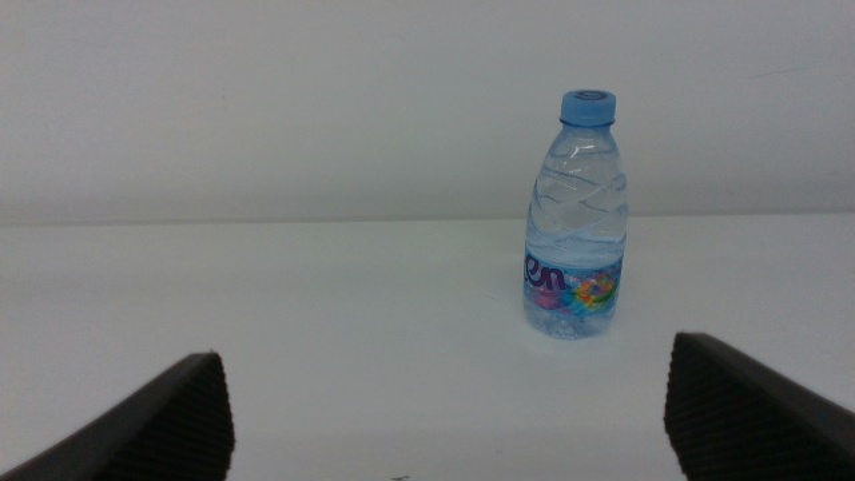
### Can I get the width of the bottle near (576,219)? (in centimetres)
6 centimetres.

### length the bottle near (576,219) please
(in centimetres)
16 centimetres.

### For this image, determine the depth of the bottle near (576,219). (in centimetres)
37 centimetres.

